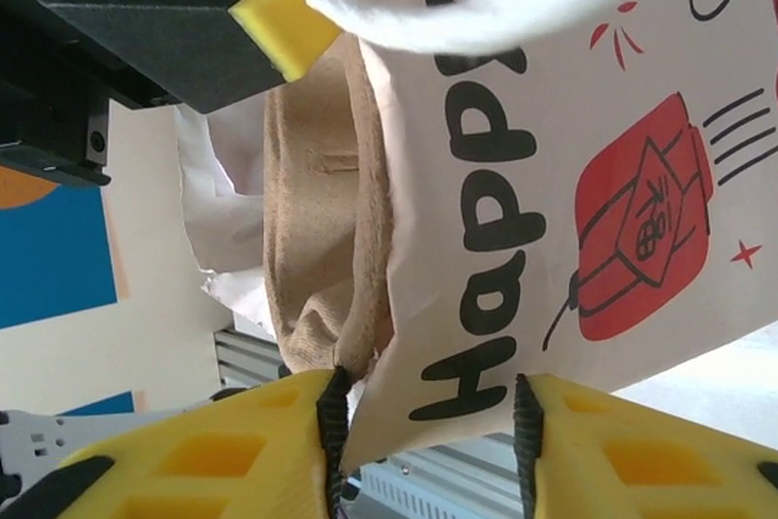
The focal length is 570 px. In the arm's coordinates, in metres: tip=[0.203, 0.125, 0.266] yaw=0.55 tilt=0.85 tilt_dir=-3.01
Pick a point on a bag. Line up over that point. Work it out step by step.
Bag: at (543, 179)
Spot straight below the gripper: (433, 397)
Error right in the picture ≈ 0.008 m
Error up in the picture ≈ 0.036 m
Picture right, in the arm's axes = (cos(yaw), sin(yaw)) = (cos(0.55), sin(0.55)) = (0.853, 0.523)
Picture up, in the arm's axes = (-sin(yaw), cos(yaw)) = (-0.523, 0.853)
Move = error right · picture right + error up · picture up = 0.008 · (0.853, 0.523) + 0.036 · (-0.523, 0.853) = (-0.012, 0.035) m
Target = tip + move = (0.203, 0.125) + (-0.012, 0.035) = (0.191, 0.160) m
Distance to move = √((-0.012)² + 0.035²) = 0.037 m
Lined up before the move (within 0.02 m)? 0.037 ≥ 0.02, so no
